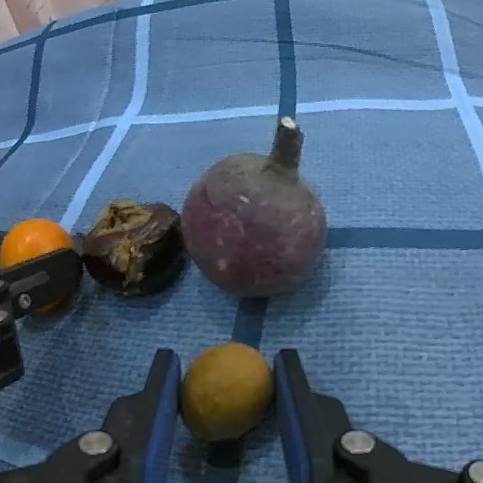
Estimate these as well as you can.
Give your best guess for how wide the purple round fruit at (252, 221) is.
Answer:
About 45 mm.
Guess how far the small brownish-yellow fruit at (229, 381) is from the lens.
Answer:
About 108 mm.
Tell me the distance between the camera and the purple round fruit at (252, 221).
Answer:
About 127 mm.
